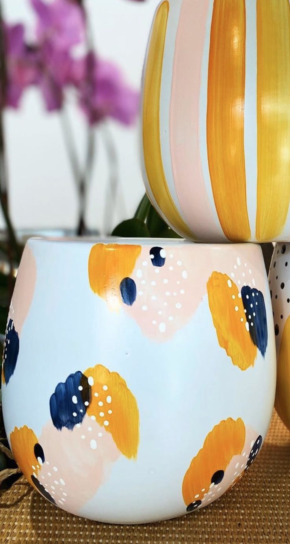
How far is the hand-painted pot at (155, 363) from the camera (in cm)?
30.9
